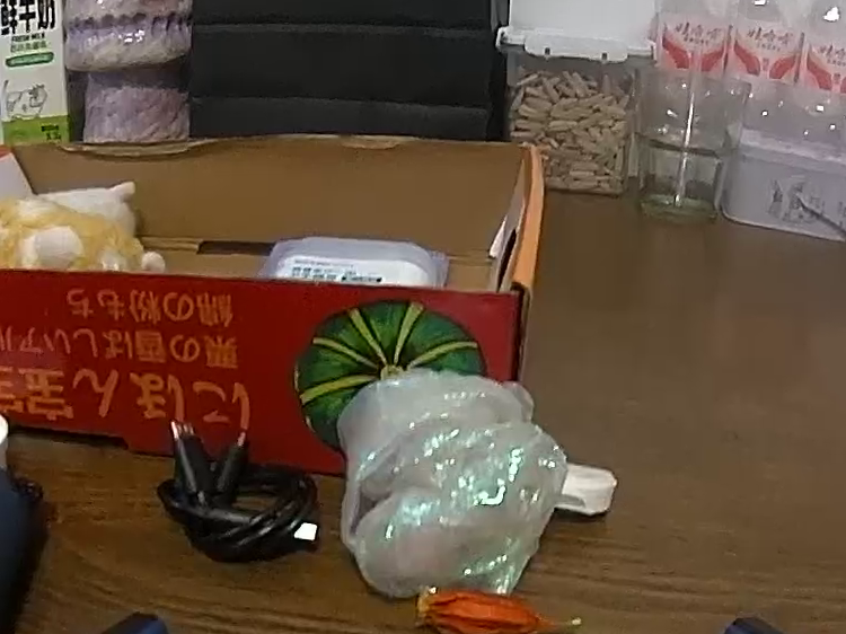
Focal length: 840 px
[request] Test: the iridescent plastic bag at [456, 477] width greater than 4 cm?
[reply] yep
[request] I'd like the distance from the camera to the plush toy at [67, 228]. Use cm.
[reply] 34.9
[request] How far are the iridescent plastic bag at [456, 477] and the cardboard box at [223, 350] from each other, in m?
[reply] 0.095
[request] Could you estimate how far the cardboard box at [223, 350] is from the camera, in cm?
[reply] 25.9
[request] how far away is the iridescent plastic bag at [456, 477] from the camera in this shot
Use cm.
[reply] 21.1
